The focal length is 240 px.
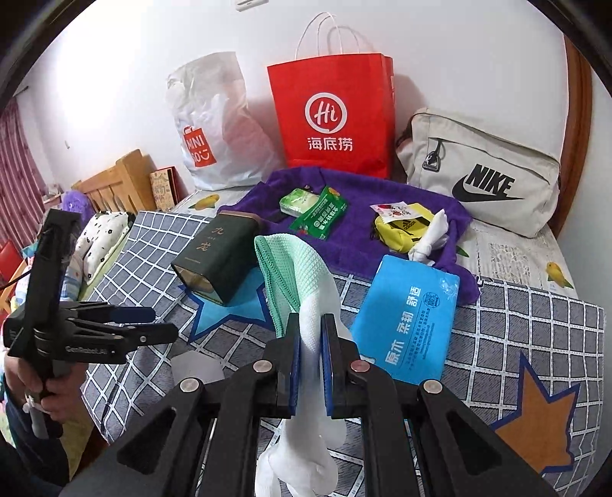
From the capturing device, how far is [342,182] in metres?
0.447

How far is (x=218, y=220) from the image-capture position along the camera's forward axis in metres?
0.322

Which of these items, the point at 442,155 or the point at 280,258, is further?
the point at 442,155

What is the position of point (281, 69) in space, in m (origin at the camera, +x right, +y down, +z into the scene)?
(-0.057, -0.371, 0.344)

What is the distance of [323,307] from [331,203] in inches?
11.56

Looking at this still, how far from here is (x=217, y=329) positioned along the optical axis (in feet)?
0.867

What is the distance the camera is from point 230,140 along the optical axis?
416mm

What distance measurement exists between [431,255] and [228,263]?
26.2cm

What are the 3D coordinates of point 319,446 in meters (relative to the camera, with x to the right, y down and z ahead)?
(0.004, 0.093, 0.091)

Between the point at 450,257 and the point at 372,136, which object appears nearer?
the point at 450,257

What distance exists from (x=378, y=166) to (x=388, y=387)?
43.3 centimetres

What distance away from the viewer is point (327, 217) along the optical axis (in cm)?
37.0

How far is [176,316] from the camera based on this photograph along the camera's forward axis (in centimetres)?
28.2

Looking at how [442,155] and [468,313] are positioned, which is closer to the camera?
[468,313]

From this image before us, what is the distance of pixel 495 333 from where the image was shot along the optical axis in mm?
200

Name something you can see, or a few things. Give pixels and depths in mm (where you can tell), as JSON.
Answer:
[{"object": "yellow pouch", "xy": [402, 225], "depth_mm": 307}, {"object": "small pale green pack", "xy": [298, 201], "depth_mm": 383}, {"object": "green packet", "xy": [319, 218], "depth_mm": 362}, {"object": "red paper bag", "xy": [333, 115], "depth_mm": 380}, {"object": "soft cloth", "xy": [302, 290]}, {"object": "beige Nike bag", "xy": [482, 172], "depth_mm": 303}]

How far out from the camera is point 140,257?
0.387m

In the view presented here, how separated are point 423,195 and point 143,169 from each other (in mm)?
1026
